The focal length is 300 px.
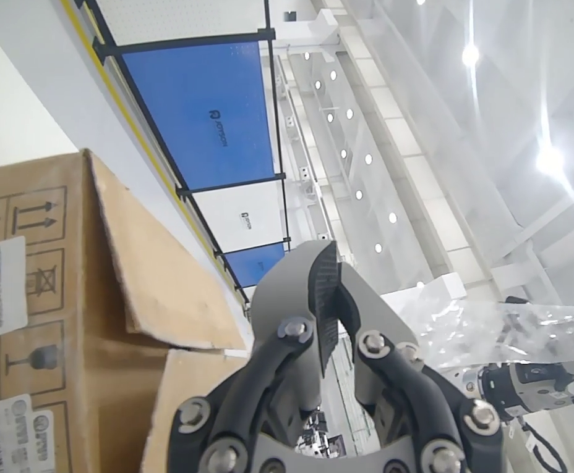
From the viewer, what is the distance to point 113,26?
2050 mm

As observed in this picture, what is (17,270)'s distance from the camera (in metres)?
0.16

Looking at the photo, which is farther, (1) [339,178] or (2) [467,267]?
(1) [339,178]

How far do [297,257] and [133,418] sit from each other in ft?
0.44

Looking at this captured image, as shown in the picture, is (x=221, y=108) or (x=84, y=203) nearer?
(x=84, y=203)

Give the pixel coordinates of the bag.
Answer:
[550, 330]

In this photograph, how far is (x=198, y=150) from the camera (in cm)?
292.4

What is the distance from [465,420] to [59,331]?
0.17m

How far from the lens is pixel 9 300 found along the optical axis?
153mm

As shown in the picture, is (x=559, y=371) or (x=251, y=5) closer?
(x=559, y=371)

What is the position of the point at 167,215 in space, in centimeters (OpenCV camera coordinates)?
(-105.5, -17.9, 281.9)

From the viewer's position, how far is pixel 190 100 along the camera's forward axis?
2.52m

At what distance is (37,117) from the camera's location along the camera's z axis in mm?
407

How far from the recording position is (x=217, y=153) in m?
2.97

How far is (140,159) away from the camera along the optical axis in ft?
8.24

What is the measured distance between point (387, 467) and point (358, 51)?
7480 millimetres

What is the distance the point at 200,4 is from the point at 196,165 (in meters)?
1.35

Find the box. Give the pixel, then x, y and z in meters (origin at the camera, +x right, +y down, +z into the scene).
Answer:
(135, 260), at (-0.088, 0.014, 0.184)

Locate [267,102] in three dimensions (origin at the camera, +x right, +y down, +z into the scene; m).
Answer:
(-0.157, -1.109, 2.597)
